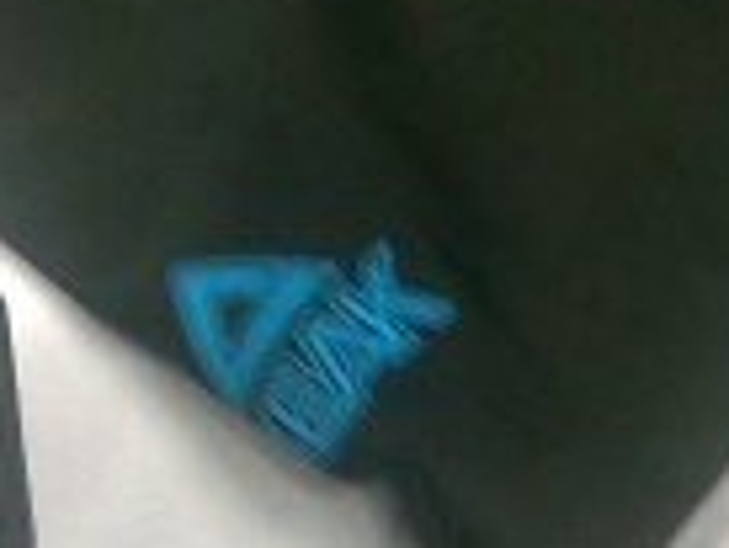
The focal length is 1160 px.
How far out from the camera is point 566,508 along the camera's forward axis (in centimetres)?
13.2

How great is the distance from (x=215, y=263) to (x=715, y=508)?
7.2cm

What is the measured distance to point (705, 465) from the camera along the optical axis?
0.14 m

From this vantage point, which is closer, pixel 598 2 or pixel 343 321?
pixel 343 321

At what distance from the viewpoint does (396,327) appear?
0.14 meters

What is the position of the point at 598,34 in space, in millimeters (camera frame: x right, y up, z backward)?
(36, 36, -173)

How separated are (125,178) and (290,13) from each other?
3.5 centimetres

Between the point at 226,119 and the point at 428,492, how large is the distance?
0.06 m

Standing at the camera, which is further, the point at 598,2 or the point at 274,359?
the point at 598,2

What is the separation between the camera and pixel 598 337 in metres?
0.14

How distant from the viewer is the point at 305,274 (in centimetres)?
14.1

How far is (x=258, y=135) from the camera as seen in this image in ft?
0.52

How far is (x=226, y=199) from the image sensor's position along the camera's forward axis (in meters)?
0.15

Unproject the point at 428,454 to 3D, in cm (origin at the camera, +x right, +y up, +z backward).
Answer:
(0.7, -2.1, -13.1)

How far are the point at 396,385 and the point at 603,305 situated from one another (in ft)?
0.10

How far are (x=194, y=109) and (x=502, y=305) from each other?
5.1 cm

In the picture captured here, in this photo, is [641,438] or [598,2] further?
[598,2]

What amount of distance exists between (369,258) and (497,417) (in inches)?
1.00

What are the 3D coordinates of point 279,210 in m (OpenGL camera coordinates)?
(-0.010, 0.008, -0.151)

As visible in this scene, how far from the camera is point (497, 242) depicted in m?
0.15

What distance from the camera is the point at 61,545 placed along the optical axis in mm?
143
